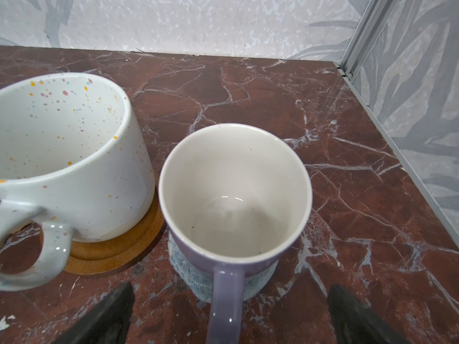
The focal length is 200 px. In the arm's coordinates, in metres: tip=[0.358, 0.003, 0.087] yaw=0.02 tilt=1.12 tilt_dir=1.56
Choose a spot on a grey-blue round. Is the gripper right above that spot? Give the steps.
Grey-blue round: pixel (188, 275)
Where the gripper would land: (225, 292)
Gap right in the picture ≈ -0.027 m
Gap up in the picture ≈ 0.024 m
Picture right, in the arm's axes = (cos(yaw), sin(yaw)) = (cos(0.02), sin(0.02)) = (1.000, 0.020)
Picture up, in the arm's axes = (-sin(yaw), cos(yaw)) = (-0.020, 1.000)
Move = gap right × picture right + gap up × picture up = -0.027 × (1.000, 0.020) + 0.024 × (-0.020, 1.000) = (-0.027, 0.023) m
New position = tip + move = (0.358, 0.003) + (-0.027, 0.023) = (0.331, 0.026) m
Distance to move = √((-0.027)² + 0.023²) = 0.035 m
Lined up (within 0.02 m)? 0.035 ≥ 0.02, so no
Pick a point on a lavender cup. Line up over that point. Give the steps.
Lavender cup: pixel (234, 196)
Where the gripper would land: (225, 292)
Gap right in the picture ≈ 0.013 m
Gap up in the picture ≈ 0.093 m
Picture right, in the arm's axes = (cos(yaw), sin(yaw)) = (cos(0.02), sin(0.02)) = (1.000, 0.020)
Picture up, in the arm's axes = (-sin(yaw), cos(yaw)) = (-0.020, 1.000)
Move = gap right × picture right + gap up × picture up = 0.013 × (1.000, 0.020) + 0.093 × (-0.020, 1.000) = (0.011, 0.093) m
New position = tip + move = (0.358, 0.003) + (0.011, 0.093) = (0.369, 0.096) m
Distance to move = √(0.011² + 0.093²) = 0.094 m
Lined up before the move (within 0.02 m)? 0.094 ≥ 0.02, so no
